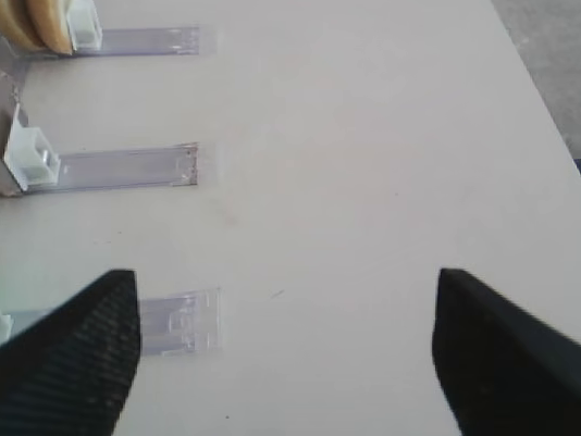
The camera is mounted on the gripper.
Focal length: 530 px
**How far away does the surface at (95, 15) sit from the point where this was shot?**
18.0 inches

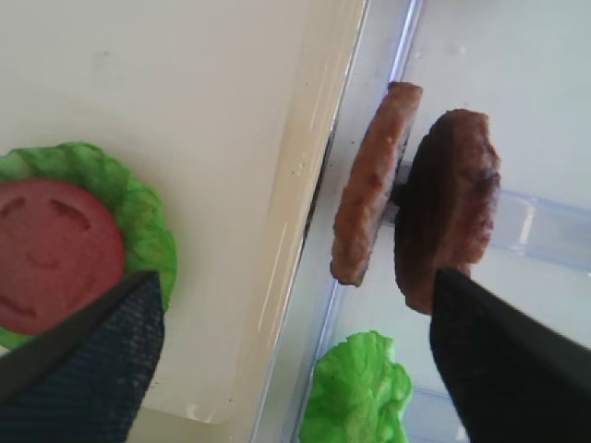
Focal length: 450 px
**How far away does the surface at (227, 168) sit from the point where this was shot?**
9.9 inches

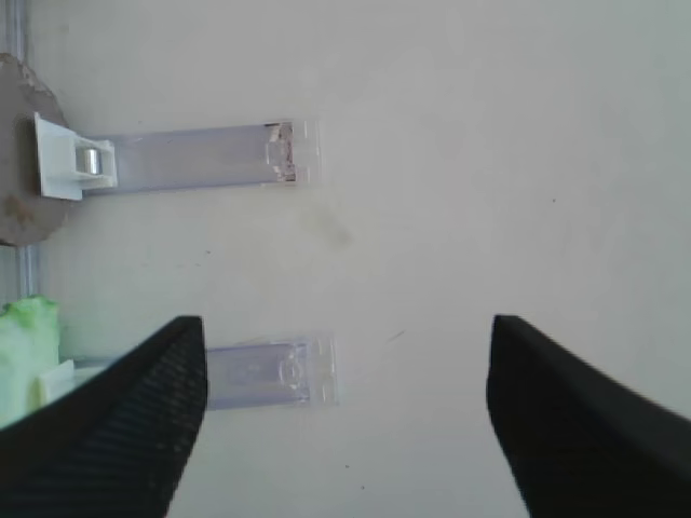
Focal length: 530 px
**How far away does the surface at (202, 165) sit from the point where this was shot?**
11.8 inches

